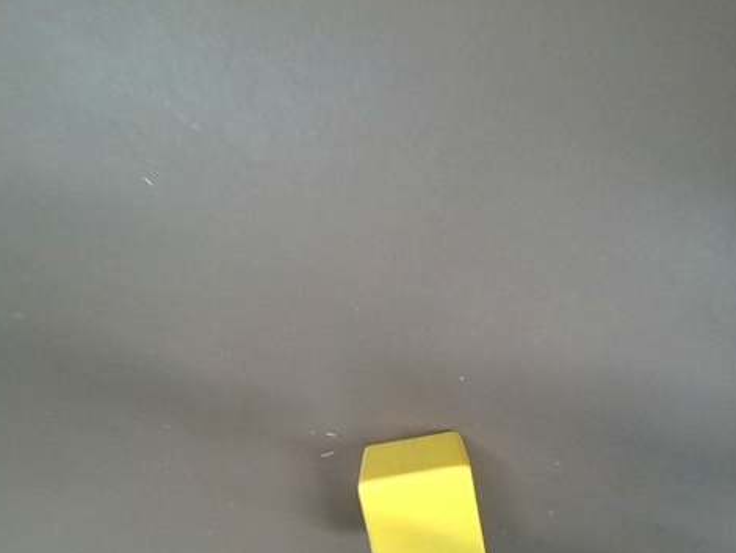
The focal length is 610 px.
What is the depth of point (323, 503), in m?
0.315
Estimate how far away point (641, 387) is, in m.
0.297
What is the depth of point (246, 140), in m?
0.280
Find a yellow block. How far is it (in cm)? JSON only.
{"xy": [423, 506], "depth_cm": 26.1}
